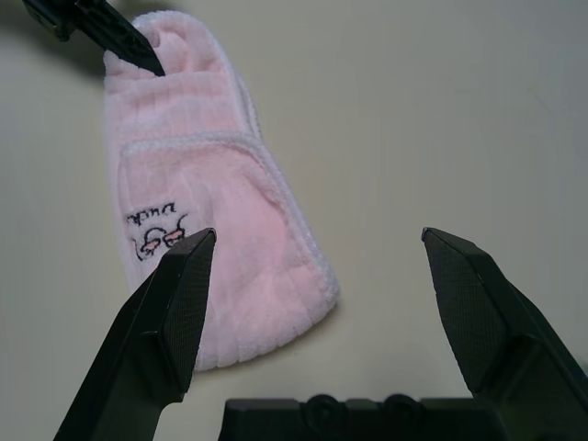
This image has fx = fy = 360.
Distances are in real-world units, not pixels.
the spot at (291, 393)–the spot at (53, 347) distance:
0.157 metres.
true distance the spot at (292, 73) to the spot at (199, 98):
0.088 metres.
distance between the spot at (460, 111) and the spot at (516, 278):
0.154 metres.
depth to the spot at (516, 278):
0.272 metres.
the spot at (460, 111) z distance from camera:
0.326 metres.
